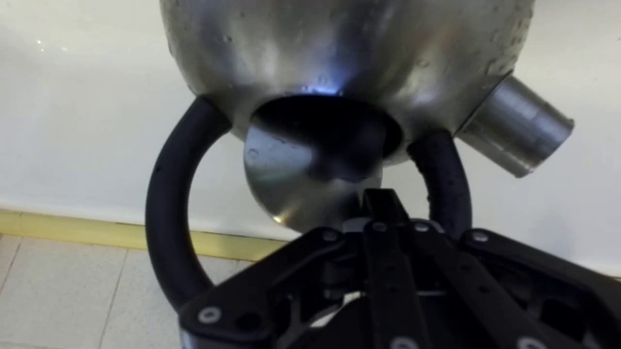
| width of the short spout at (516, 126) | 3.7 centimeters |
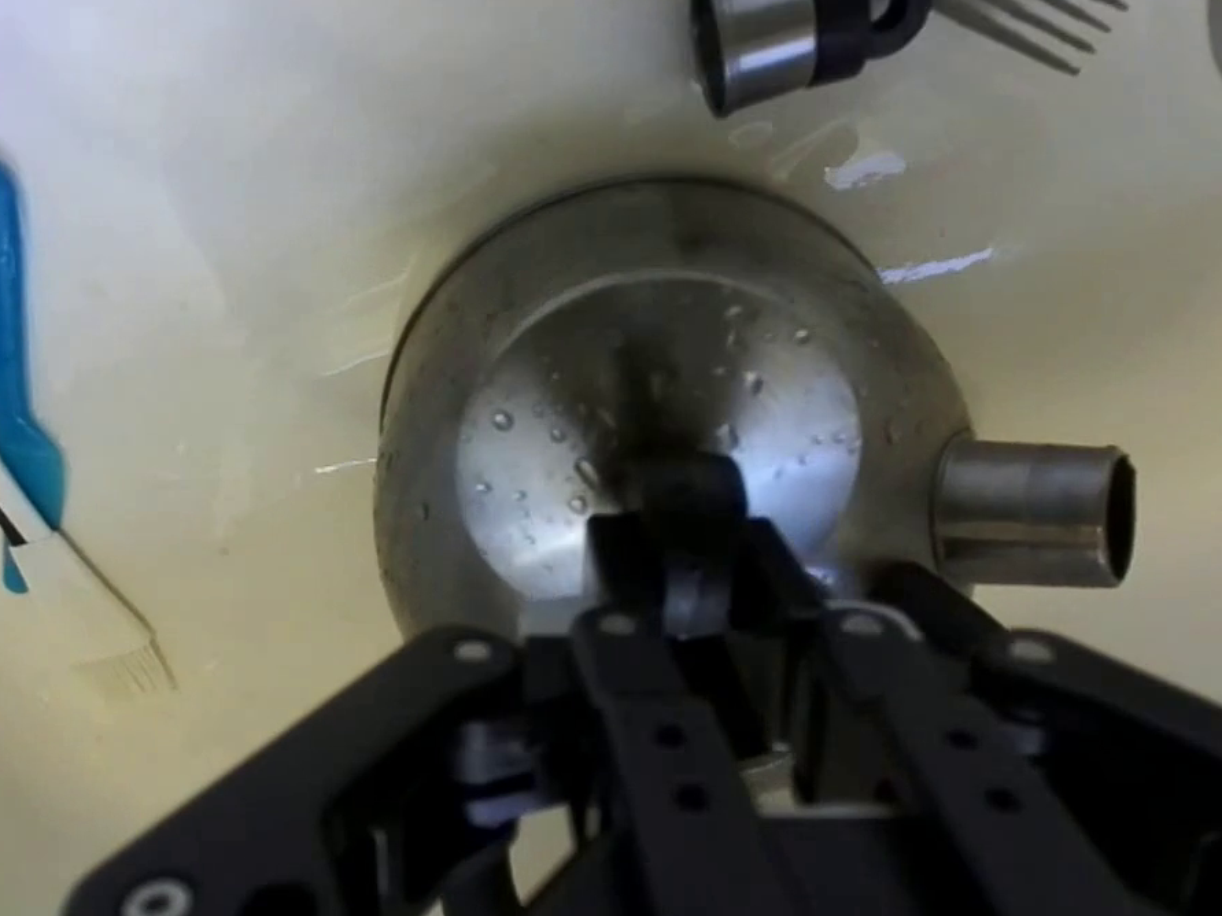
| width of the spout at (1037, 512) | 4.4 centimeters |
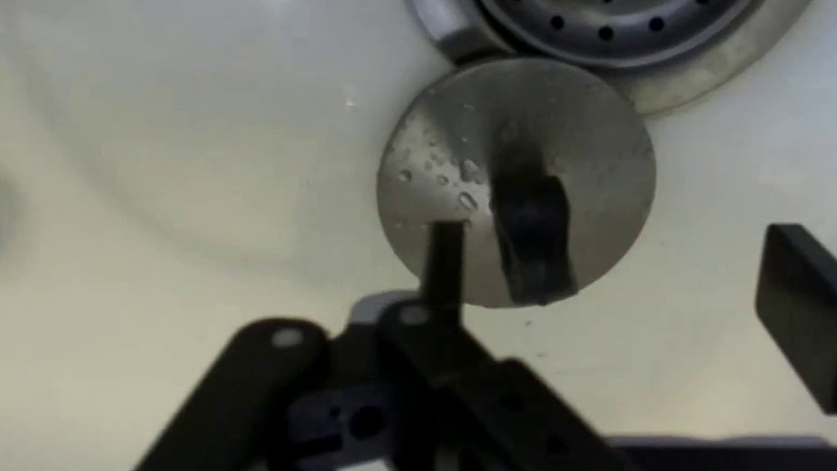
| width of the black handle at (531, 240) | 1.7 centimeters |
